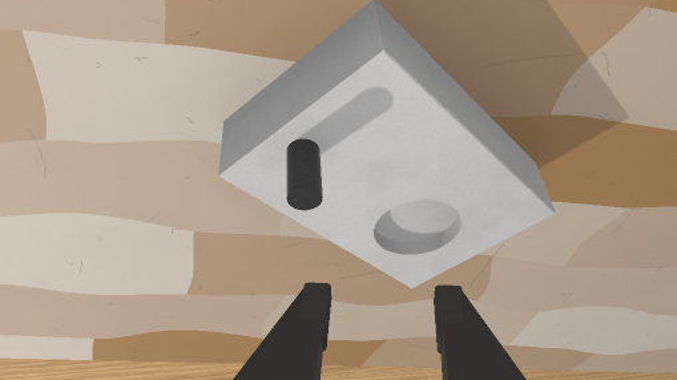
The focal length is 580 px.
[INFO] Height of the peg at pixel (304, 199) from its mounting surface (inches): 0.8
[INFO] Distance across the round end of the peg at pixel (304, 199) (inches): 0.4
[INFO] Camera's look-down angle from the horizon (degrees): 41
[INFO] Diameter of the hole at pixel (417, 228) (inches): 1.3
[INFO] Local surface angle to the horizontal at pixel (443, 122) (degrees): 0
